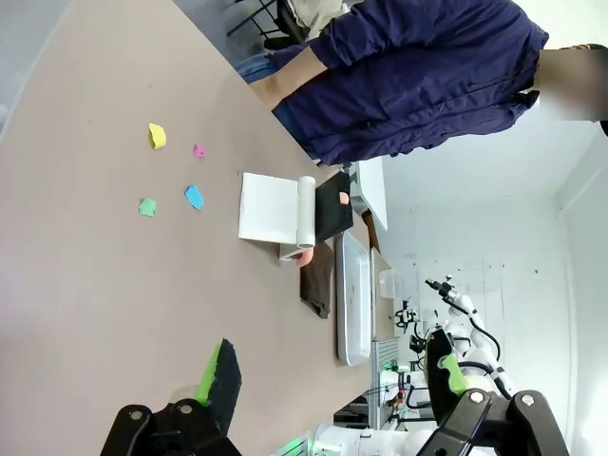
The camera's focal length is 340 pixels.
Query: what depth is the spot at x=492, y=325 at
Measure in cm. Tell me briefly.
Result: 335.5 centimeters.
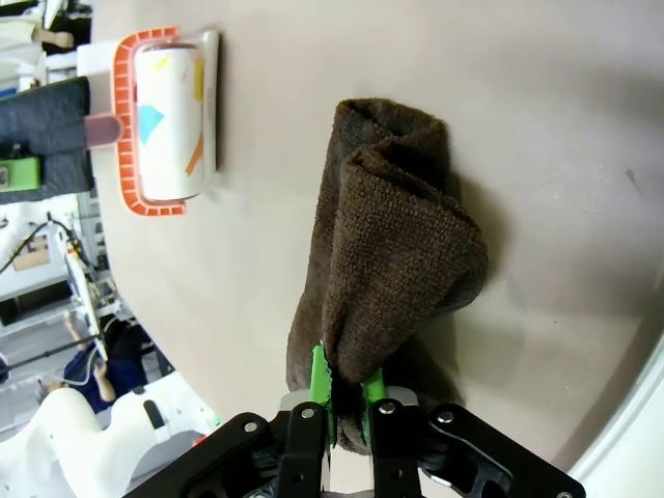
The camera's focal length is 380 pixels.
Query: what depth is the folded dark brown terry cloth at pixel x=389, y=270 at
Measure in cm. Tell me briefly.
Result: 11.5 centimeters.
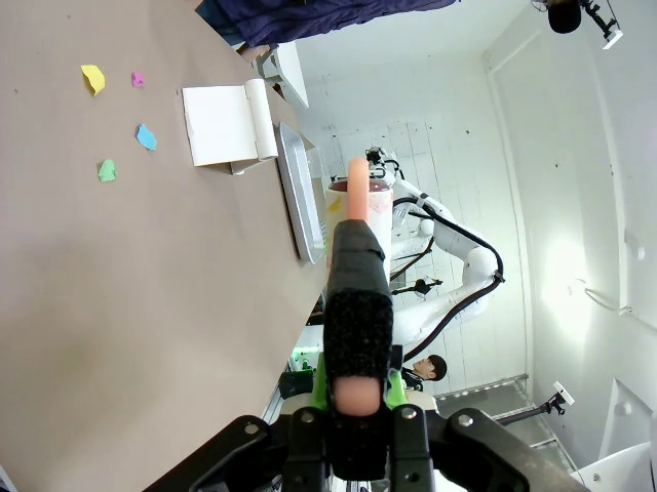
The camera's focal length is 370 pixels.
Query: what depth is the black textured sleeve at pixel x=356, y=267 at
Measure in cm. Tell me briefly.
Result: 9.7 centimeters.
